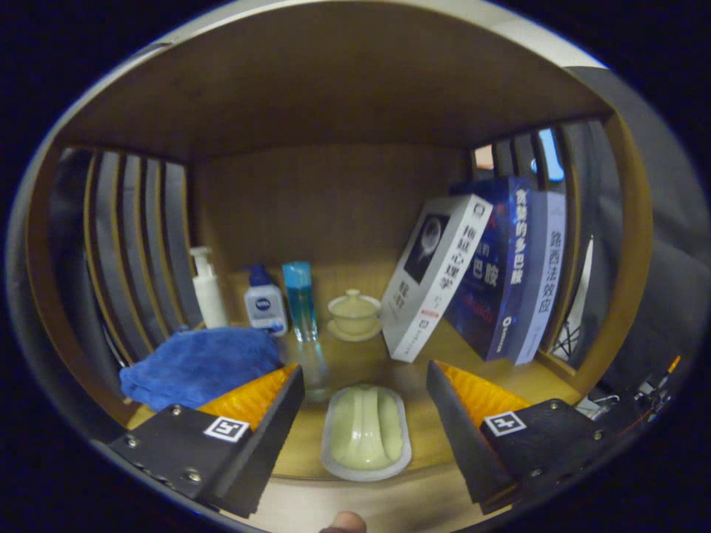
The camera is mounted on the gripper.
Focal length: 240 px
Operator: Find a tall blue bottle. Give the pixel, then the depth in mm. If something is missing from the image, reply "absent".
Robot: (x=300, y=300), 342 millimeters
Operator: Looking at this photo, is point (x=458, y=419) or point (x=475, y=123) farther from where the picture was taken?
Robot: Point (x=475, y=123) lies farther out.
Operator: Give a pixel on a white pump bottle, and its distance along the optical axis in mm. If something is missing from the image, reply "absent".
Robot: (x=208, y=289), 329 millimeters
Operator: Can the camera see the saucer right now? True or false?
Robot: True
